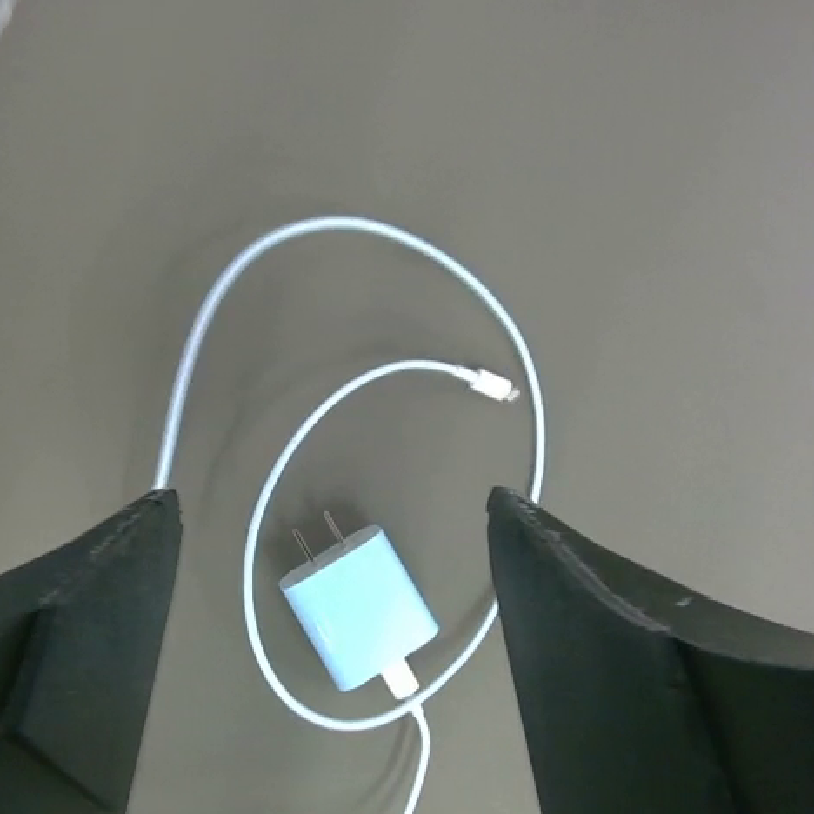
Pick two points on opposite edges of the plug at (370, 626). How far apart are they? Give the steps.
Physical size ~ 6.4 cm
Edge pixels: (327, 550), (409, 695)
Size in the image = sqrt((409 - 327)**2 + (695 - 550)**2) = 167 px
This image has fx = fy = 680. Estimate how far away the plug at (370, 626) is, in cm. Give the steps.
Depth = focal length * physical size / size in the image = 680 * 6.4 / 167 = 26.1 cm
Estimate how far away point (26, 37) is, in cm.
26.0
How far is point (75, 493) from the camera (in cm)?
25.2
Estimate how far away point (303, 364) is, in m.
0.266
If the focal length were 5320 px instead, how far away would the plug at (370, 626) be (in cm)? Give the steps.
Depth = focal length * physical size / size in the image = 5320 * 6.4 / 167 = 203.9 cm
